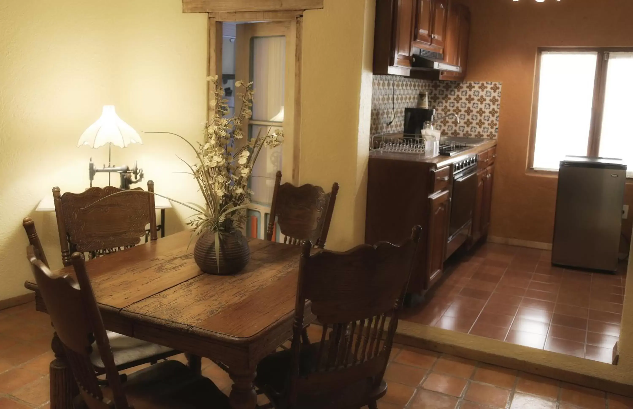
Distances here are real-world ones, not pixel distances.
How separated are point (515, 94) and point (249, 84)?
13.8 feet

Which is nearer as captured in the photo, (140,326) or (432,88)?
(140,326)

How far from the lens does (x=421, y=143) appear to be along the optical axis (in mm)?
4695

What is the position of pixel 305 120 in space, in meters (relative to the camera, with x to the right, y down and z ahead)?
(-0.08, -0.56, 3.91)

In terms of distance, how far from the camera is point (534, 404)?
9.75 ft

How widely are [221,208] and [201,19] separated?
228cm

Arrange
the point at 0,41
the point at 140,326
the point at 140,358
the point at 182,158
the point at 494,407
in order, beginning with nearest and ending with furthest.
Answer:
the point at 140,326
the point at 140,358
the point at 494,407
the point at 0,41
the point at 182,158

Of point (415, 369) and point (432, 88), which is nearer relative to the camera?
point (415, 369)

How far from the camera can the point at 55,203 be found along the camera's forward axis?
8.63 ft

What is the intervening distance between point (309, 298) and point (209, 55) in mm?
2823

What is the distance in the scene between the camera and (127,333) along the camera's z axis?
2.01 metres

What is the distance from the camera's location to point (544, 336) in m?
3.60

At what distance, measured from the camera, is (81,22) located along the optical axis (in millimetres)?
4117

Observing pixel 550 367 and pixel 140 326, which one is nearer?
pixel 140 326

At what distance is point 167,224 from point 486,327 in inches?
96.9

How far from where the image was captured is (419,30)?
13.9ft

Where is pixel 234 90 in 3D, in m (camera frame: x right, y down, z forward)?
(-0.76, -1.05, 5.43)

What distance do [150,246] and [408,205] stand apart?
1.79m

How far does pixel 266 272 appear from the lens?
8.07ft

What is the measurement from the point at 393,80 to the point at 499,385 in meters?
2.95

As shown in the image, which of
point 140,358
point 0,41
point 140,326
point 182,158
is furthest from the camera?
point 182,158

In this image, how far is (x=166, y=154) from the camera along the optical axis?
4.45 meters

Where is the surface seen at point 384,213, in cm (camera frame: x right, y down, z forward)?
(46, 6, 397)
